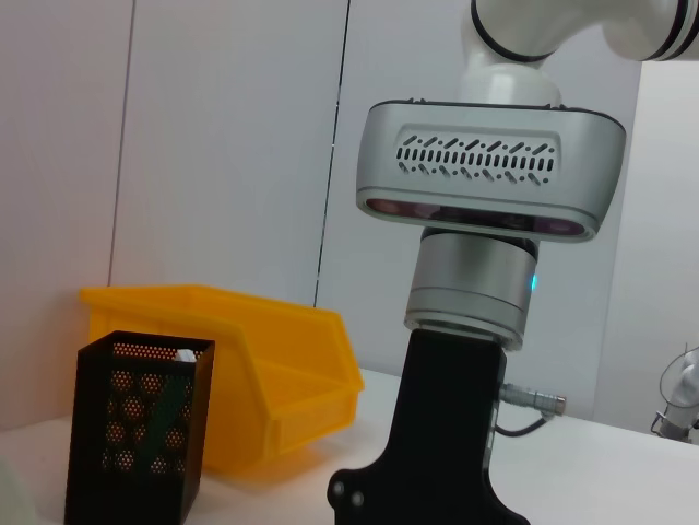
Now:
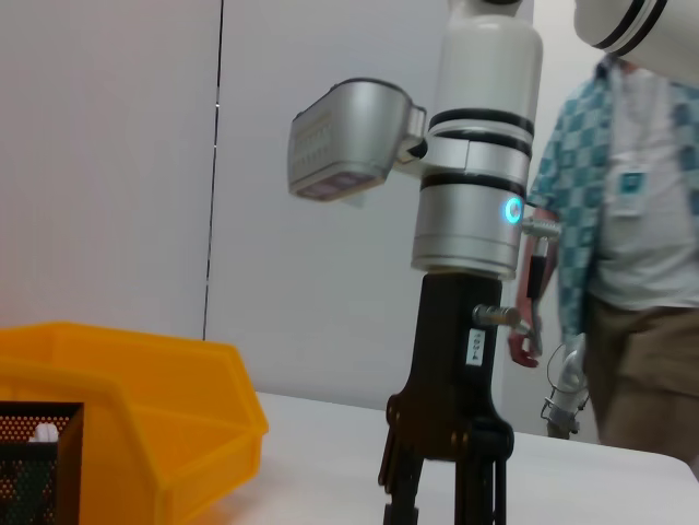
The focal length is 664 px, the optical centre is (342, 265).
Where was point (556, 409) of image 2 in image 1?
[668, 424]
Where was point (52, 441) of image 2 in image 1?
[191, 361]
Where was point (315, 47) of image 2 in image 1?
[433, 48]
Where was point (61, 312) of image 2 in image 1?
[197, 276]
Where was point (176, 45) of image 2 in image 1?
[306, 46]
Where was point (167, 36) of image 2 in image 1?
[299, 39]
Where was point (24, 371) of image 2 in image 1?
[169, 314]
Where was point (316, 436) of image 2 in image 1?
hidden
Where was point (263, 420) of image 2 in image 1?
[360, 380]
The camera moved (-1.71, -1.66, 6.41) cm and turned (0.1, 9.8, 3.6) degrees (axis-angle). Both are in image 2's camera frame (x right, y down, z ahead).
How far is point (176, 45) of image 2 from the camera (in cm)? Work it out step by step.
Same point in image 1: (306, 46)
Lens distortion: small
Corrected for the turn = (306, 46) rotated by (-0.1, -9.8, -3.6) degrees = (176, 48)
Shift in y = 48 - 45 = 3 px, too small to triangulate
Depth by eye ≈ 79.2 cm
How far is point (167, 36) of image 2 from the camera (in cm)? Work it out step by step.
Same point in image 1: (299, 39)
Lens distortion: small
Corrected for the turn = (299, 39) rotated by (-0.1, -9.8, -3.6) degrees = (168, 41)
Shift in y = 41 - 36 = 5 px, too small to triangulate
Depth by eye ≈ 77.4 cm
